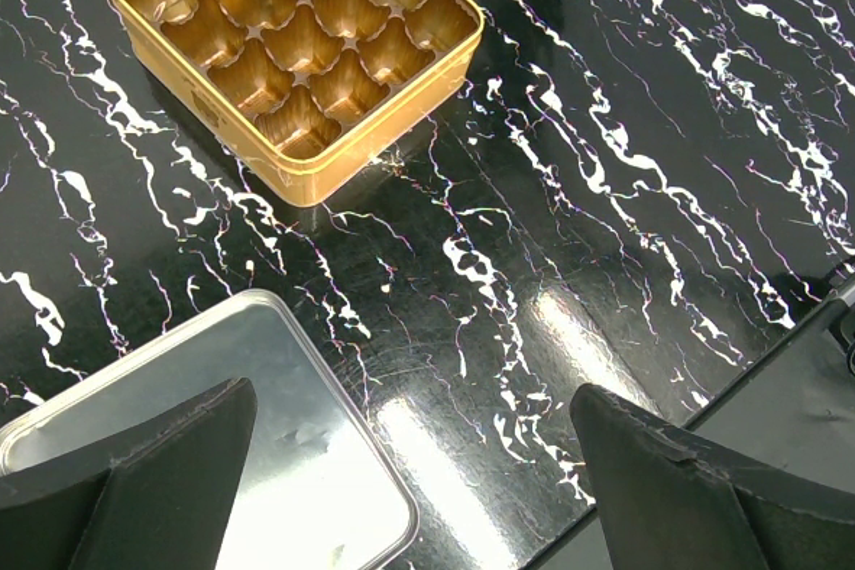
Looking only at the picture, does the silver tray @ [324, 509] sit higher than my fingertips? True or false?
false
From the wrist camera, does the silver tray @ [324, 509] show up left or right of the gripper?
left
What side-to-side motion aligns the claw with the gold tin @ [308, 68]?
left 7.9 cm
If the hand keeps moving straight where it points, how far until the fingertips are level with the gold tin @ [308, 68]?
roughly 30.5 cm
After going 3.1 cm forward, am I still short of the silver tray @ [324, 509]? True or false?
true
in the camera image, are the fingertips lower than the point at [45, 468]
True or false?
false
